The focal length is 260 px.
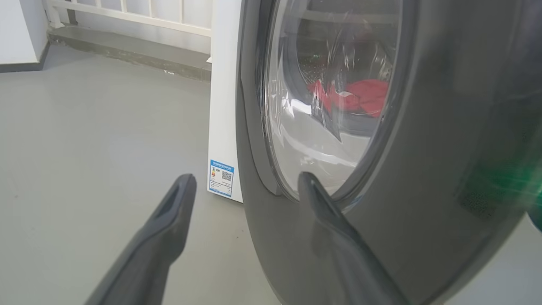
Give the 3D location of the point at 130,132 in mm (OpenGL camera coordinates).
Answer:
(-525, 73, -937)

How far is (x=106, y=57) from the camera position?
4.870 feet

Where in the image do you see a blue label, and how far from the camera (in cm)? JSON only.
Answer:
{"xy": [221, 179], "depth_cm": 69.4}

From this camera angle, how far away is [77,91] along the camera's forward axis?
1.134m

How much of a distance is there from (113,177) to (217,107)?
0.433 metres

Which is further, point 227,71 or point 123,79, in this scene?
point 123,79

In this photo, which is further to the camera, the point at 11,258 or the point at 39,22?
the point at 39,22

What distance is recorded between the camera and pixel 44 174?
2.311 ft

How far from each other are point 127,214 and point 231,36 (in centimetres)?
51.6

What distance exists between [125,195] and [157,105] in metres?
0.554

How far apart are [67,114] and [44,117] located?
0.079 m

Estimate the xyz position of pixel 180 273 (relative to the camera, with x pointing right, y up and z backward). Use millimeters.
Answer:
(-200, -270, -556)

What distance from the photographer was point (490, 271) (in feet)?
2.343

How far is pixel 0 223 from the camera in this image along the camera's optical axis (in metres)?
0.556

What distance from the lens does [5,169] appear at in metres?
0.694

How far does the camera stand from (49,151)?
30.93 inches

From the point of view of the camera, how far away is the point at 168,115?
107.6 cm

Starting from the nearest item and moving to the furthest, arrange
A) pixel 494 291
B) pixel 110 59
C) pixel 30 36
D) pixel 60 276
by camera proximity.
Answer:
pixel 60 276 < pixel 494 291 < pixel 30 36 < pixel 110 59
